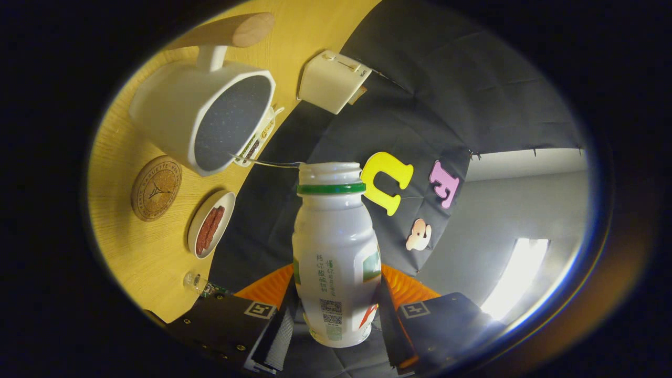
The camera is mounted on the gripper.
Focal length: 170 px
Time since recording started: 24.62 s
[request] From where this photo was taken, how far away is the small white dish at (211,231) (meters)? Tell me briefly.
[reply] Estimated at 0.330 meters.
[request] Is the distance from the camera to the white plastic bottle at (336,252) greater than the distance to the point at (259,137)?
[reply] no
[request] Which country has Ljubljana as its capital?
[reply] Ljubljana is the capital of Slovenia.
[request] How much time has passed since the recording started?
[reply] 24.62 seconds have passed since the recording started.
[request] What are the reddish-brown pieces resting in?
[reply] A small white dish
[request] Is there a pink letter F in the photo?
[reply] Yes, there is.
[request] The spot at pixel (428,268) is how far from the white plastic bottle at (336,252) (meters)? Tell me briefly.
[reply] Approximately 1.646 meters.
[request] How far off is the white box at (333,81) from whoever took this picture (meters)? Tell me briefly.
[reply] Roughly 0.364 meters.
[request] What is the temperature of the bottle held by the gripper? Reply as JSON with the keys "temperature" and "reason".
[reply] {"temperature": null, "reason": "The photo can't show how warm or cold the bottle is."}
